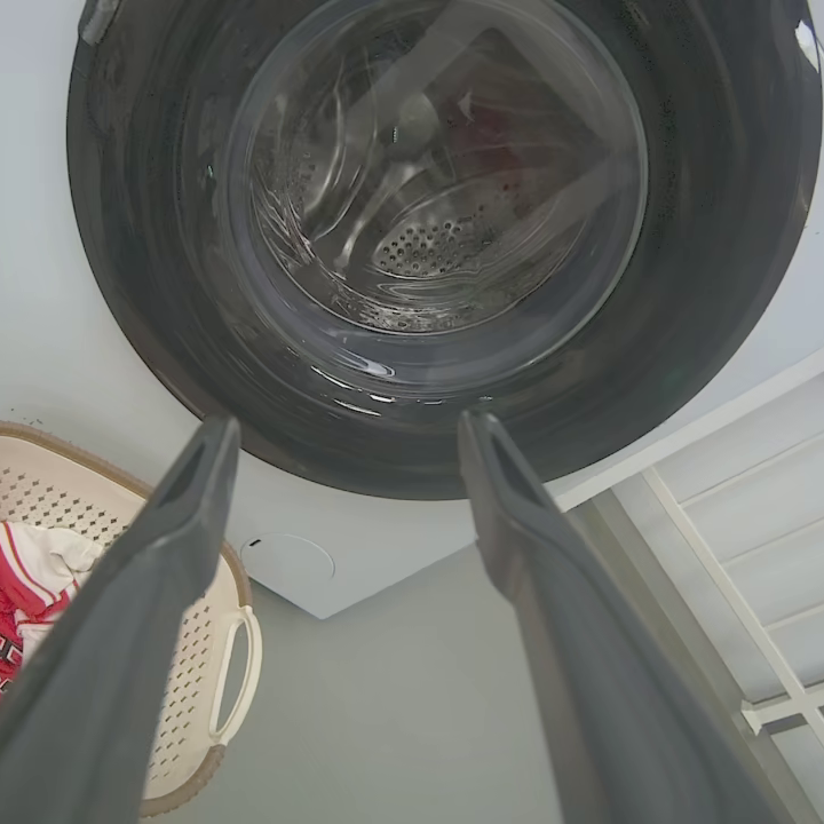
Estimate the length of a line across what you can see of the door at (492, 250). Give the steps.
True size ≈ 49.5 cm
Opposite edges: (85, 250), (794, 250)
Size in pixels = 794 - 85 = 709 px
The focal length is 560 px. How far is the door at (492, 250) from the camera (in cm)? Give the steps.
Distance from the camera = focal length × true size / size in pixels = 560 × 49.5 / 709 = 39.1 cm
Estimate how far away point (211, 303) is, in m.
0.45
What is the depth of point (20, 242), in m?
0.46
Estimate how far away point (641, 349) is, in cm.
43.2
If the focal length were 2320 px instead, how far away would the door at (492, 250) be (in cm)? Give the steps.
Distance from the camera = focal length × true size / size in pixels = 2320 × 49.5 / 709 = 162.0 cm
